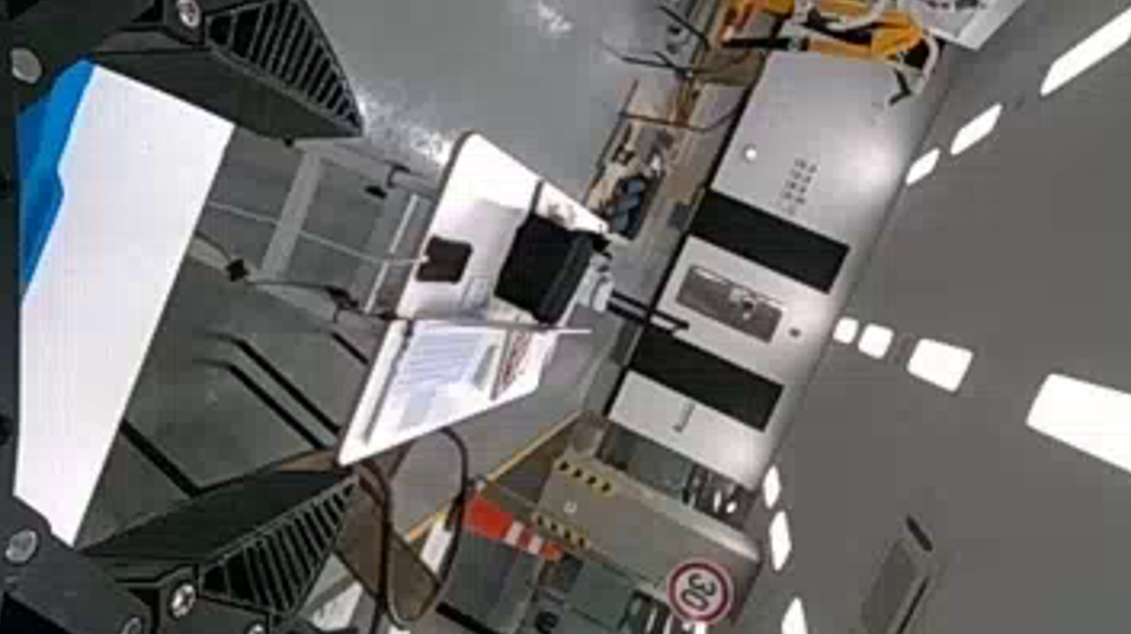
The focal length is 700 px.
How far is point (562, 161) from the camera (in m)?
3.768
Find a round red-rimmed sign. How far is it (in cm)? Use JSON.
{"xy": [700, 581], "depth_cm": 491.7}
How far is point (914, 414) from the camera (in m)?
4.850
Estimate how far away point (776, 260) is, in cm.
904.7
